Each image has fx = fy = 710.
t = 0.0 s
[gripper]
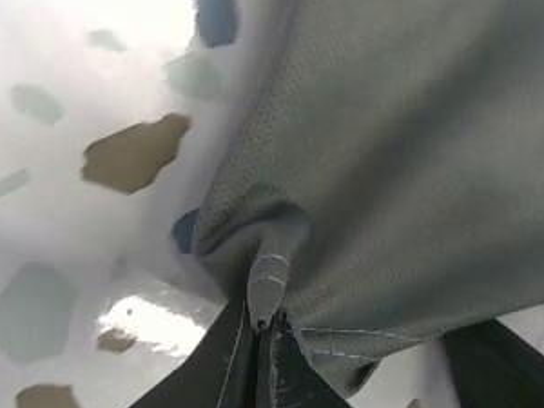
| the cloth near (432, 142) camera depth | 0.18 meters |
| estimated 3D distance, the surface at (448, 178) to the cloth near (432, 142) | 0.01 meters |
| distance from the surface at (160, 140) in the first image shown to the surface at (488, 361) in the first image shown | 0.10 meters |
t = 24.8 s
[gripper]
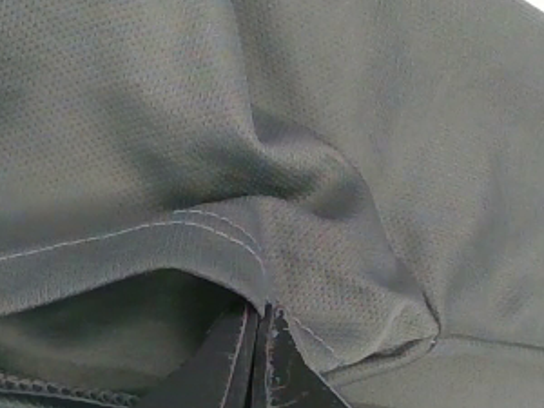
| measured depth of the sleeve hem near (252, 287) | 0.16 meters |
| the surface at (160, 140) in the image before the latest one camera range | 0.16 meters |
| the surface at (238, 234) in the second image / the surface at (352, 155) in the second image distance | 0.04 meters |
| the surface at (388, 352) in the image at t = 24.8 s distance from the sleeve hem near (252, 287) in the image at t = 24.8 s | 0.06 meters |
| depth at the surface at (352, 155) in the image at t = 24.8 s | 0.19 meters |
